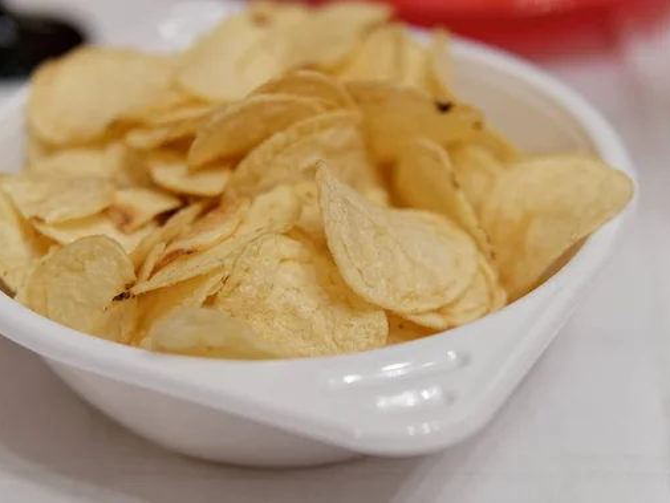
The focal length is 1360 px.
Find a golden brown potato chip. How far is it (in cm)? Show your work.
Position in the image: (299, 300)
Opposite edges: (232, 268), (384, 344)
Size in pixels = √((384 - 232)² + (344 - 268)²) = 170 px
Actual size ≈ 4.4 cm
Distance from the camera = focal length · actual size / size in pixels = 1360 · 4.4 / 170 = 35.2 cm
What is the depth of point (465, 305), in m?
0.372
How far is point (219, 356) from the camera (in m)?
0.332
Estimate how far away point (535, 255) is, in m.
0.388
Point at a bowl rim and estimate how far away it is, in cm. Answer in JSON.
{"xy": [308, 369], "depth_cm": 32.3}
